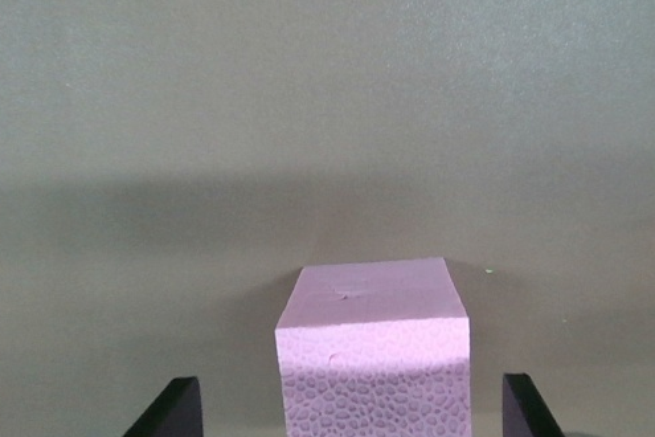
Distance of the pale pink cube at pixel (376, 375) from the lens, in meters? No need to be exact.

0.16

